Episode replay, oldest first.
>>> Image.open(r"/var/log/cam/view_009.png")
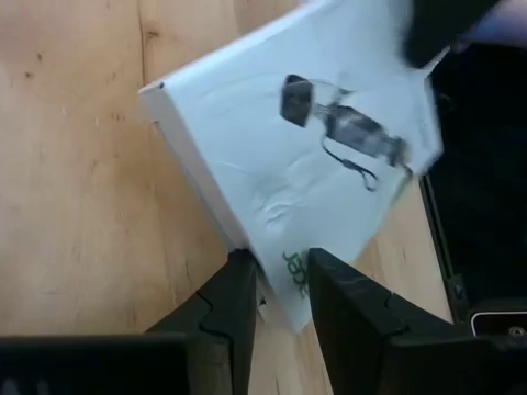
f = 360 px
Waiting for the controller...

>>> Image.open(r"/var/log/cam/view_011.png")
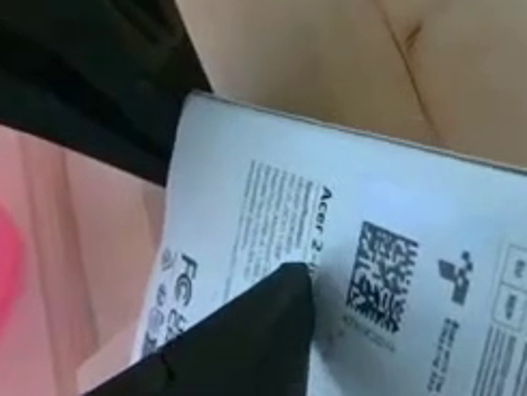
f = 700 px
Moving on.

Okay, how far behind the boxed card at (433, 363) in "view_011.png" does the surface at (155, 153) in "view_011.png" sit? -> The range offset of the surface at (155, 153) in "view_011.png" beyond the boxed card at (433, 363) in "view_011.png" is 3.0 in.
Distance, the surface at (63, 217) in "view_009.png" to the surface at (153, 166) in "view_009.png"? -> The Euclidean distance from the surface at (63, 217) in "view_009.png" to the surface at (153, 166) in "view_009.png" measures 1.7 in.
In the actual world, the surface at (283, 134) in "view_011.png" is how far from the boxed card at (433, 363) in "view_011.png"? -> The 3D distance between the surface at (283, 134) in "view_011.png" and the boxed card at (433, 363) in "view_011.png" comes to 1.9 in.
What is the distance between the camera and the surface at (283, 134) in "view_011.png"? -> In camera coordinates, the surface at (283, 134) in "view_011.png" has a depth of 4.7 in.
